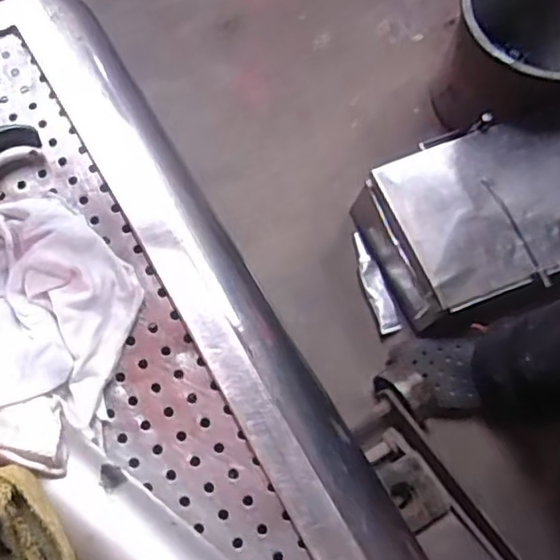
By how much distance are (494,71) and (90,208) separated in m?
1.010

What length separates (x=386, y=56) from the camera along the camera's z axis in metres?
1.314

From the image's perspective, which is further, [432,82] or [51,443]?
[432,82]

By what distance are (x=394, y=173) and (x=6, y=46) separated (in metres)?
0.727

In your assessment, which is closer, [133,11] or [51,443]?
[51,443]

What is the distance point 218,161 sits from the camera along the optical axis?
1.148m

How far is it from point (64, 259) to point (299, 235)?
80.7cm

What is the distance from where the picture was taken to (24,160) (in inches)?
15.82

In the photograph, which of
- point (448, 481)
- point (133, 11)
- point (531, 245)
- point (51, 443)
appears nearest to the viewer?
point (51, 443)

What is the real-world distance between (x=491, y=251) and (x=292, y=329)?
32.0 centimetres

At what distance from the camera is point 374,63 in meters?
1.303

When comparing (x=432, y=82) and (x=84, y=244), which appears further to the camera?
(x=432, y=82)

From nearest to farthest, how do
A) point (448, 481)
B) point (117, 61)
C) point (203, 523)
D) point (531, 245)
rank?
point (203, 523)
point (117, 61)
point (448, 481)
point (531, 245)

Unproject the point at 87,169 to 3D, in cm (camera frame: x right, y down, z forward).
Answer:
(-13.1, -7.5, 40.3)

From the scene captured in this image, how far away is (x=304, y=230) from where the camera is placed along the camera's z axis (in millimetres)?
1149

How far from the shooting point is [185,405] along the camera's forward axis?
1.221 feet

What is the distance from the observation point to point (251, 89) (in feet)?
4.020

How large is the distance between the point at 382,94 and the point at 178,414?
1.041 metres

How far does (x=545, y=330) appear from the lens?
3.109 feet

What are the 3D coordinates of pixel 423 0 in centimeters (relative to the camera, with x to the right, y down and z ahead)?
(27.9, -57.8, 136.8)

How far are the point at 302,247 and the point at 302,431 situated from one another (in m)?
0.761

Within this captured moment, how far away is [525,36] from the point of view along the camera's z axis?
3.980 ft

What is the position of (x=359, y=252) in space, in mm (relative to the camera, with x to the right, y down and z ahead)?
(125, -48, 1111)
